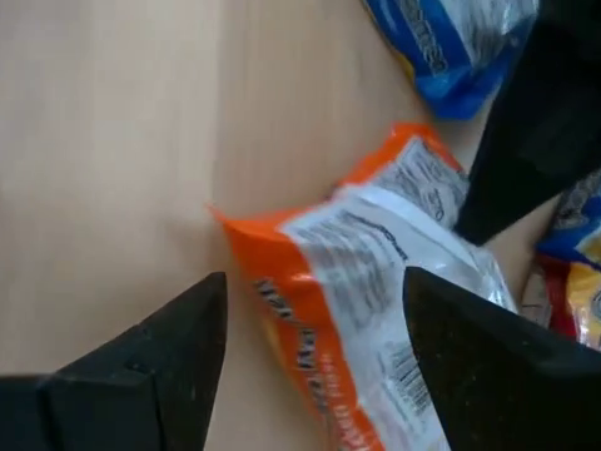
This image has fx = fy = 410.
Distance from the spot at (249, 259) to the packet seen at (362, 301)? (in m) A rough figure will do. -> Straight line: 0.04 meters.
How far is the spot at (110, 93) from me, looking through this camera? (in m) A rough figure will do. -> Around 0.12 meters.
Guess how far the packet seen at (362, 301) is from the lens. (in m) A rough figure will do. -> Estimated at 0.13 meters.
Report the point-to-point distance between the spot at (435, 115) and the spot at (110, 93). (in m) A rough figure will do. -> Looks like 0.15 meters.
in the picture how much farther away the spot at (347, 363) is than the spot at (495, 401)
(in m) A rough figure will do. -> Just about 0.06 meters.
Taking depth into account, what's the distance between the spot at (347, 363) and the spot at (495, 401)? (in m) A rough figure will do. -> Looks like 0.06 meters.
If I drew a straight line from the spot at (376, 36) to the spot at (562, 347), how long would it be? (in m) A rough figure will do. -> I get 0.16 meters.
